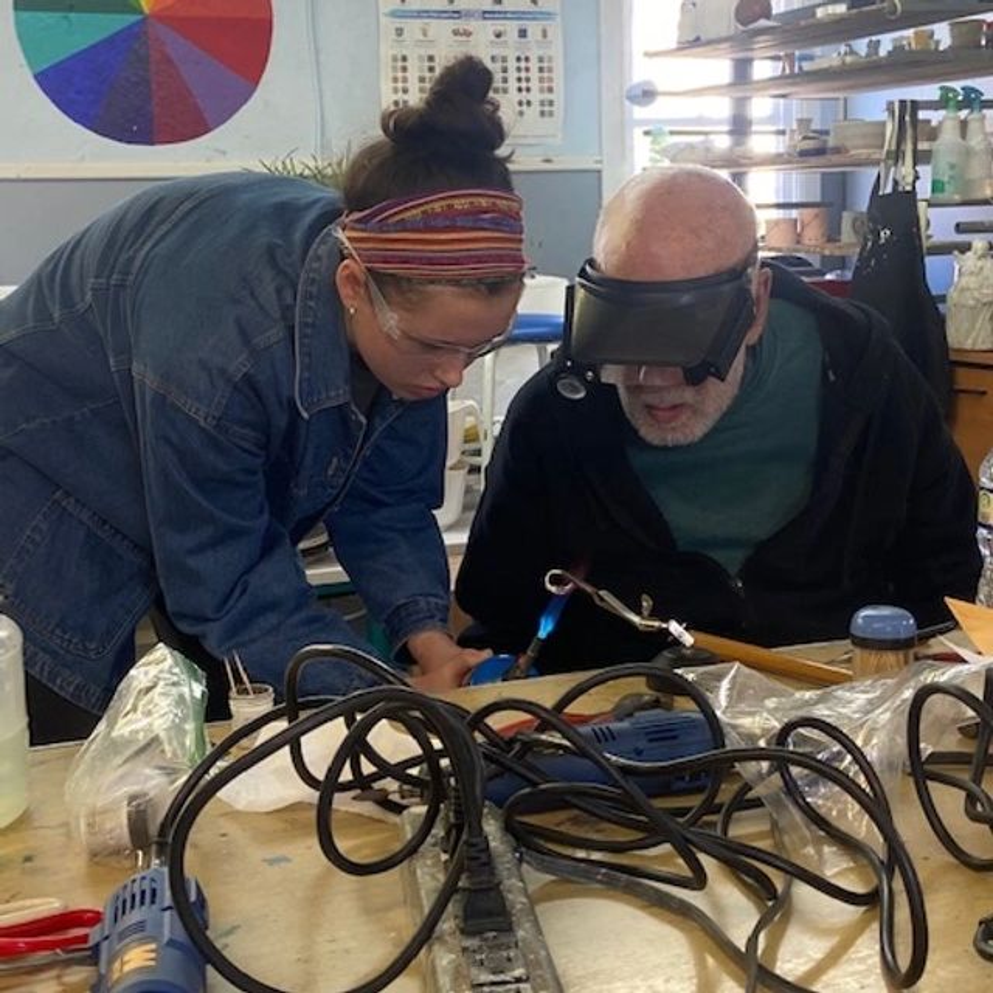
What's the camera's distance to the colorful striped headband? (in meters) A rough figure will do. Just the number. 1.8
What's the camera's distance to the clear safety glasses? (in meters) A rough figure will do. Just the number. 1.8
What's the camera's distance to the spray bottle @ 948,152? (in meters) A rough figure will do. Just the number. 3.5
